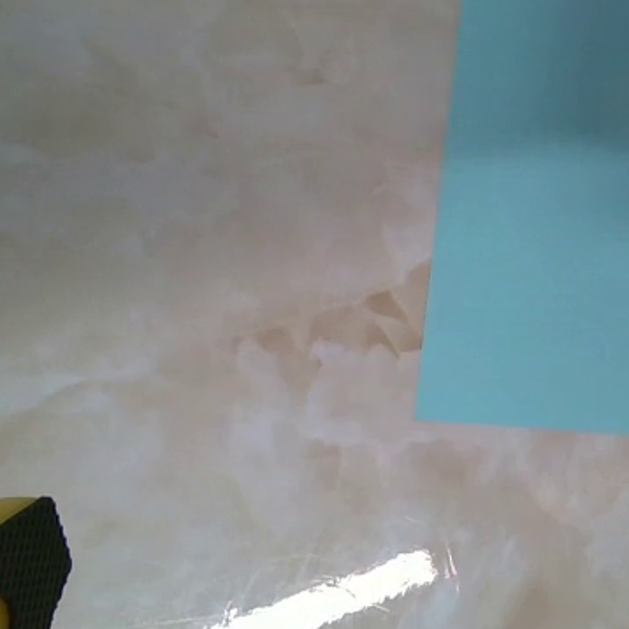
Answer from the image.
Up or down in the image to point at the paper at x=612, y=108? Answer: up
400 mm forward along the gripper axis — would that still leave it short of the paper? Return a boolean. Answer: false
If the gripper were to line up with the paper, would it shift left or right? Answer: right
